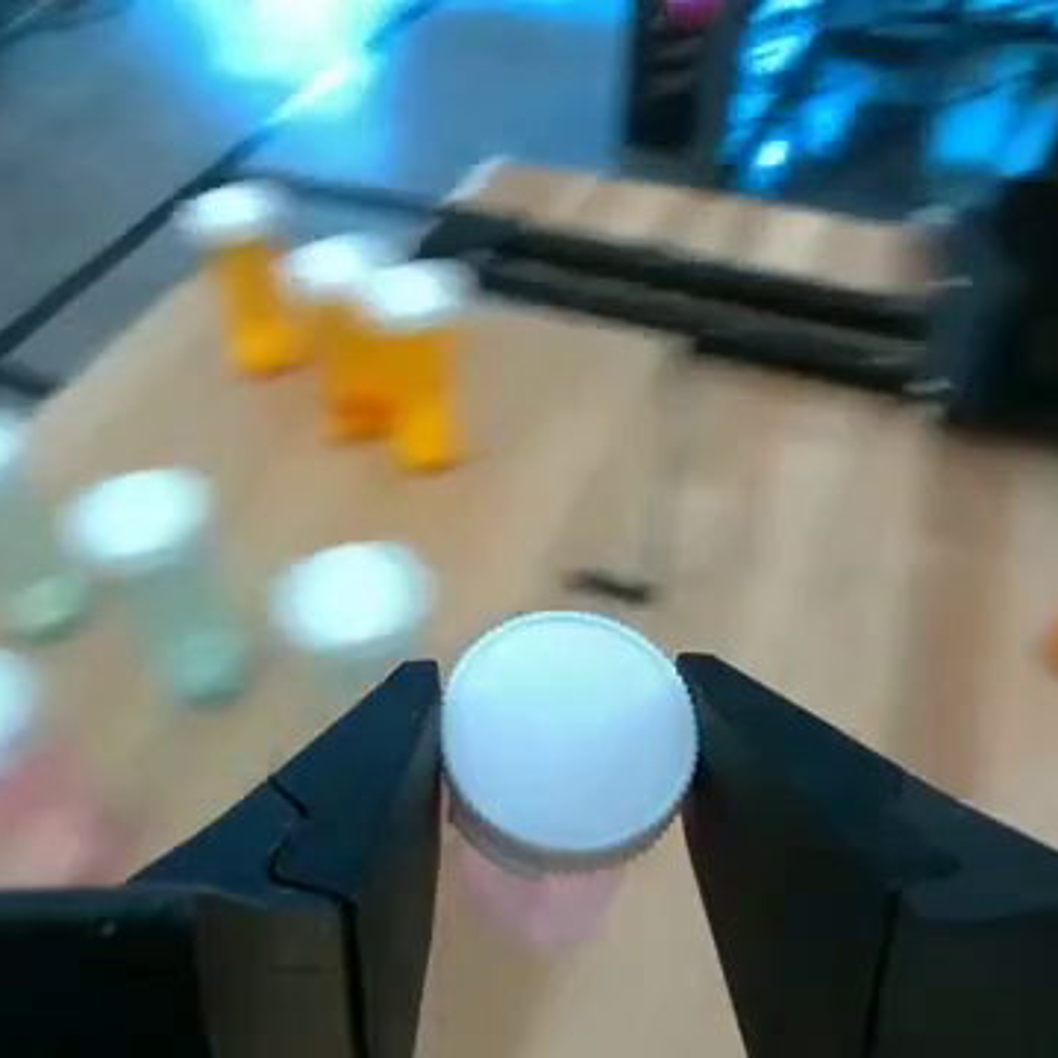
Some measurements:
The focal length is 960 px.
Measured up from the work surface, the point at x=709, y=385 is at 0.0 in.
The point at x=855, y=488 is 0.0 in above the work surface.
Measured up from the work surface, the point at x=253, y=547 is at 5.8 in.
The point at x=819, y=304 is 0.7 in above the work surface.
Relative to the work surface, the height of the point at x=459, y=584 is 5.7 in.
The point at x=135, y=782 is 5.8 in above the work surface.
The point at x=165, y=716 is 5.8 in above the work surface.
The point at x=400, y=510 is 5.8 in above the work surface.
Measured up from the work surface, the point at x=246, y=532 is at 5.8 in.
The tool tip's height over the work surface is 10.3 in.
